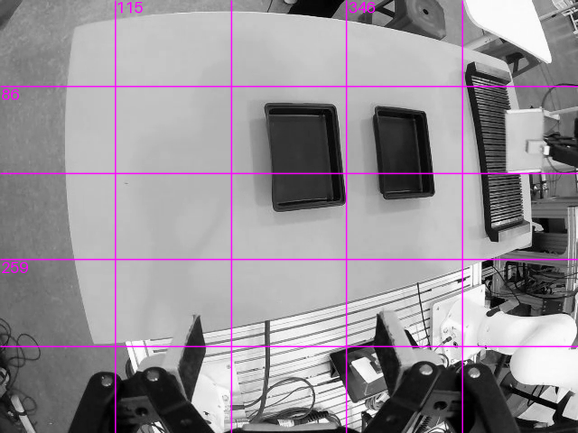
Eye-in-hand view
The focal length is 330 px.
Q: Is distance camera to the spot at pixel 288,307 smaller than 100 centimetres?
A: Yes
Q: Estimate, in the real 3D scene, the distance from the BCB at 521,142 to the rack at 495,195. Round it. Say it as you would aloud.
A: Thirty-three centimetres
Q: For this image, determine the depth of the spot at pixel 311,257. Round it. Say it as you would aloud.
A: Sixty-one centimetres
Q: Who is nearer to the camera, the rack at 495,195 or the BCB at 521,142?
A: The BCB
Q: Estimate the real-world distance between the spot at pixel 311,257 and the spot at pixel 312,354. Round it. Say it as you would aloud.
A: Thirty-one centimetres
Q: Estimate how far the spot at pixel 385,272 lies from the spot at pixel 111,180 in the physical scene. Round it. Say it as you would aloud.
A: Fifty-six centimetres
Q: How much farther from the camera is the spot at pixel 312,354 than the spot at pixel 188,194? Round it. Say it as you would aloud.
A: Twenty-four centimetres
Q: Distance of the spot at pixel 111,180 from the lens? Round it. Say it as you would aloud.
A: Forty-nine centimetres
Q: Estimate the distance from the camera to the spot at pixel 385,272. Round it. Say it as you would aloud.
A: Sixty-six centimetres
